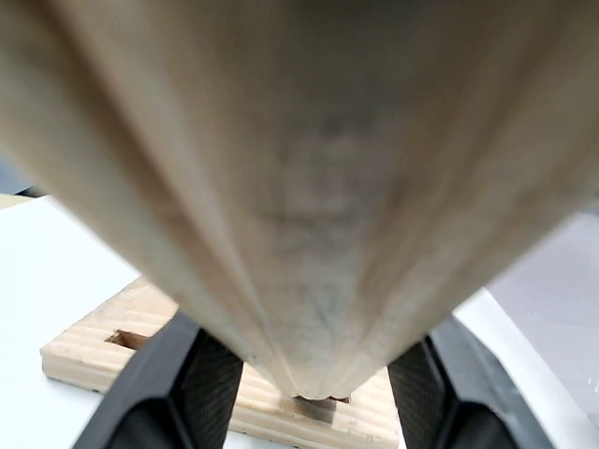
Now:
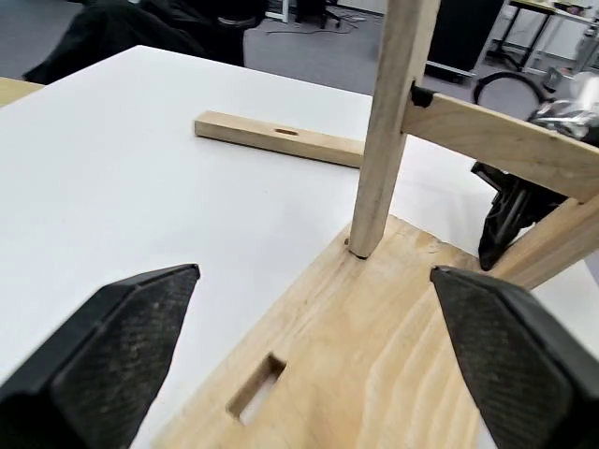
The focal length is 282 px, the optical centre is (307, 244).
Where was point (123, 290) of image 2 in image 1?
on the gripper
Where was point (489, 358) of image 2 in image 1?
on the gripper
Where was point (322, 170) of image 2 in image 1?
hidden
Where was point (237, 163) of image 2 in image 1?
hidden
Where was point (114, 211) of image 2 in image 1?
[75, 268]
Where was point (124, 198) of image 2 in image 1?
[85, 258]
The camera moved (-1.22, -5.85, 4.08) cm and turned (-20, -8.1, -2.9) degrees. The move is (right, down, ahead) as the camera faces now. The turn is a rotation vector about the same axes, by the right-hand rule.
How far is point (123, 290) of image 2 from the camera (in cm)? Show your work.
In image 1: it moves with the camera, so can't triangulate
Estimated depth ≈ 6.5 cm
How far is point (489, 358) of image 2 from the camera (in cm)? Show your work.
In image 1: it moves with the camera, so can't triangulate
Estimated depth ≈ 6.7 cm
